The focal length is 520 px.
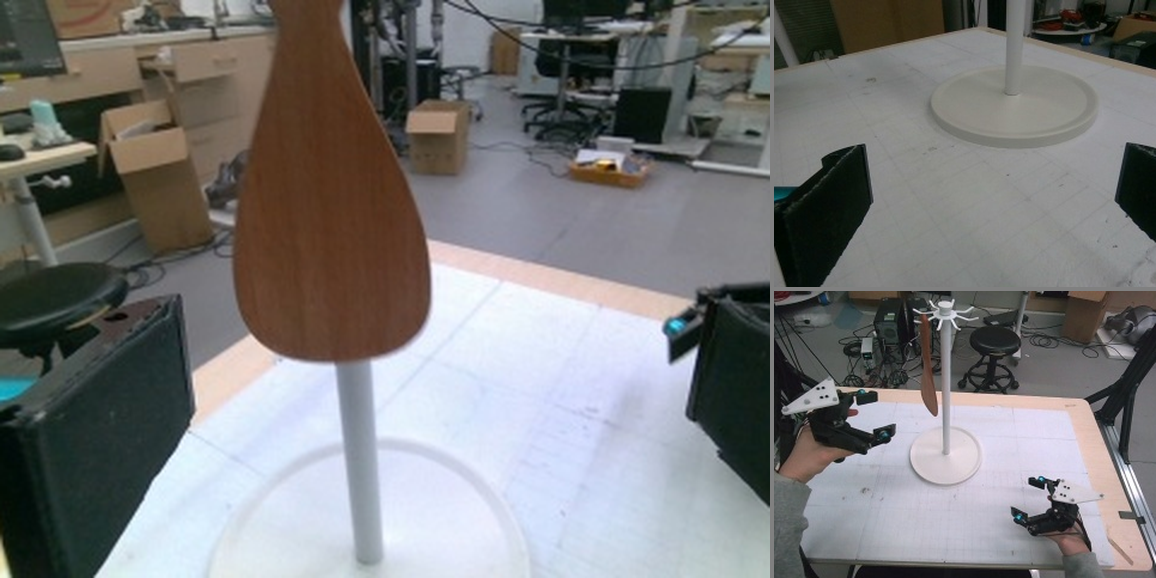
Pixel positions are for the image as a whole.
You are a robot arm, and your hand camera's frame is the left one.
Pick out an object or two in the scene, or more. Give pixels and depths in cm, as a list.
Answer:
- spatula (329,205): 19.6 cm

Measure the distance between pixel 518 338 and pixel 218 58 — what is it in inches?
95.33

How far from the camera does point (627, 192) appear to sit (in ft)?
9.07

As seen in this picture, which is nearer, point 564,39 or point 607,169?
point 607,169

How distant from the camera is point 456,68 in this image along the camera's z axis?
4347 millimetres

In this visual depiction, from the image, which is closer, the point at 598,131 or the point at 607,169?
the point at 607,169

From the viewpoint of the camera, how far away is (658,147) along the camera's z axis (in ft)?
10.73

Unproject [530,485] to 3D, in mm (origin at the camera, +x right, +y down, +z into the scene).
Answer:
(112, 151, 400)

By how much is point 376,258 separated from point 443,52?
473.0cm

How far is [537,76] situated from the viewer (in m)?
4.60

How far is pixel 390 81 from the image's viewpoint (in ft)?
13.18

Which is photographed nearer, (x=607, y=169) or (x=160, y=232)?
(x=160, y=232)

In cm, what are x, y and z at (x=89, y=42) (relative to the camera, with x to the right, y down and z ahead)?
(-128.1, -107.3, 226.1)

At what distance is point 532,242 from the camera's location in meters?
2.25

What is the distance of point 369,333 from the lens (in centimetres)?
22.4

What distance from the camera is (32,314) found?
40.55 inches

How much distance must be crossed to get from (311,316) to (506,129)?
13.665ft

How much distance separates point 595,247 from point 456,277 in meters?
1.71
